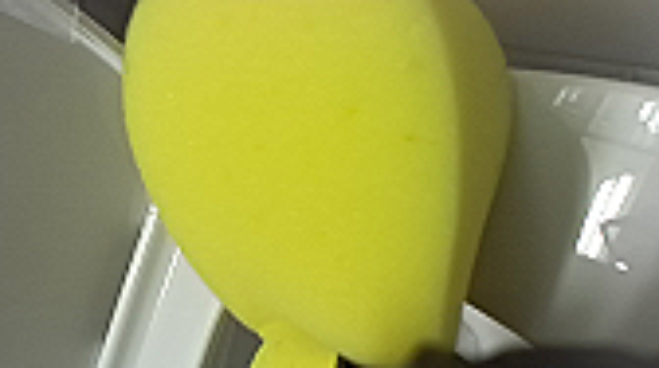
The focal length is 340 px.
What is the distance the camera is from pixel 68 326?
240 millimetres

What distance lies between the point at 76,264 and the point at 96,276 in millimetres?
15

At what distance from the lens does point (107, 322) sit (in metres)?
0.253

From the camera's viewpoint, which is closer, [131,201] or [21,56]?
[21,56]

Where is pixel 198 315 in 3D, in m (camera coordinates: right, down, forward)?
(-0.079, 0.084, 0.222)

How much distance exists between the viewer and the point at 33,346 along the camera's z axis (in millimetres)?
230

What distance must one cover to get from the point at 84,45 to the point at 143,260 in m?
0.144

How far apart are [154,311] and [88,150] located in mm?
119

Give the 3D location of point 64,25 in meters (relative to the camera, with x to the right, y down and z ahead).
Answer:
(-0.152, -0.097, 0.203)

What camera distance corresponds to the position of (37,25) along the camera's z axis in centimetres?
19.7

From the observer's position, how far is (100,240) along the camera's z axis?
0.787 feet

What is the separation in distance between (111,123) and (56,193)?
57 millimetres

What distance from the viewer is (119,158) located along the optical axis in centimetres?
23.7

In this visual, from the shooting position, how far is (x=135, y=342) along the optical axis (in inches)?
9.59

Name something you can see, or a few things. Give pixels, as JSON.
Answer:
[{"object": "sponge", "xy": [315, 166]}]

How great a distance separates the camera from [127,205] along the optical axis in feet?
0.804
